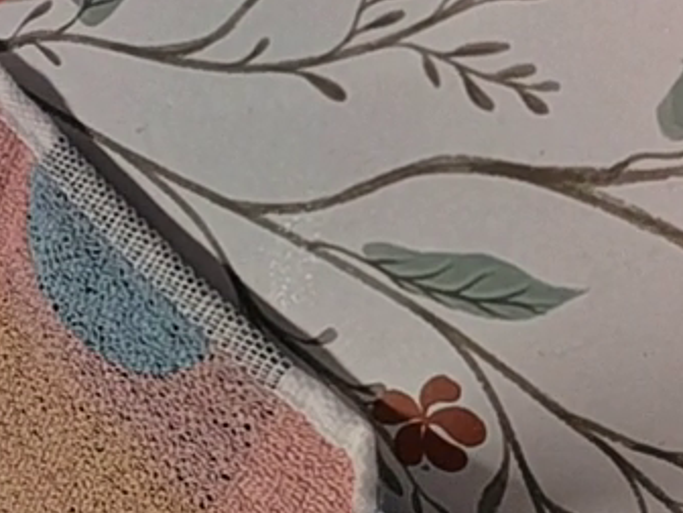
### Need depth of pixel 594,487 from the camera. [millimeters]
89

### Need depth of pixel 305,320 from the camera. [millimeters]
103

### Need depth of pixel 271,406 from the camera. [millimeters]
106

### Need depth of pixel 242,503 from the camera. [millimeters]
111

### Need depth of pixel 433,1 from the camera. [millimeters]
88

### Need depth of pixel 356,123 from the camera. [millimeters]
95

